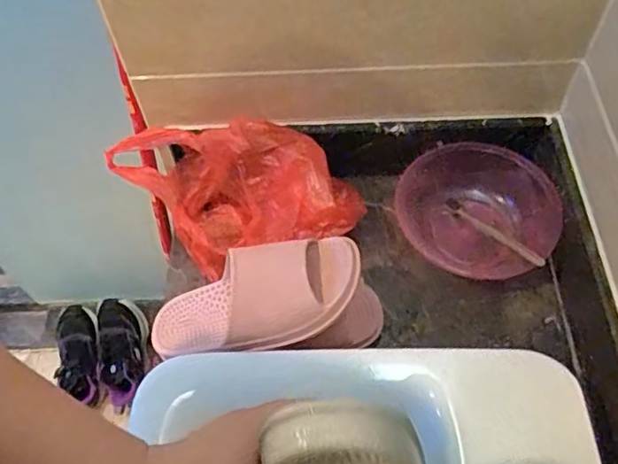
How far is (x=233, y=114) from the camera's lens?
2.457 feet

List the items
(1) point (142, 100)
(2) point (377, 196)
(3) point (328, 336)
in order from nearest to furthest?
(3) point (328, 336) → (1) point (142, 100) → (2) point (377, 196)

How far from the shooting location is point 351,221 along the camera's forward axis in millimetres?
682

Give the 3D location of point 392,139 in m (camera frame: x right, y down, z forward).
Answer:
(0.111, -0.122, 0.765)

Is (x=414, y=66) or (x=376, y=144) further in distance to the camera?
(x=376, y=144)

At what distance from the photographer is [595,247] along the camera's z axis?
24.83 inches

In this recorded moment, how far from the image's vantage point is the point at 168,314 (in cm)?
66.1

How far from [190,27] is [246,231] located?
0.786ft

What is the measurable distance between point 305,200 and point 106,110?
57.9 cm

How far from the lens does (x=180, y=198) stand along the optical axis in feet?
2.46

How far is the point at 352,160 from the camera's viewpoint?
0.79 metres

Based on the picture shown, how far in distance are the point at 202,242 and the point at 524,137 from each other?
1.434 ft

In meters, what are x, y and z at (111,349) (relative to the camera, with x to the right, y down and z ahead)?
(-0.435, 0.258, 1.272)

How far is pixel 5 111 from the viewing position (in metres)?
1.03

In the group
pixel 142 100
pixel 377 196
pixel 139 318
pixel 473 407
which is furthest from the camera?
pixel 139 318

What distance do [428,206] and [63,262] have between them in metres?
1.05

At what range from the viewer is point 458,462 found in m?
0.52

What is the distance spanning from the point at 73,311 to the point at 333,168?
30.70 inches

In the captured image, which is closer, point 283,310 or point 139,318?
point 283,310

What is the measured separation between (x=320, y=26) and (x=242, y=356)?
0.37m

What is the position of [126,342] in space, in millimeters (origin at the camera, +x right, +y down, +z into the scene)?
(-403, 243, 1275)

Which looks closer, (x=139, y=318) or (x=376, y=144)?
(x=376, y=144)

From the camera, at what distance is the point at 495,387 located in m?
0.56
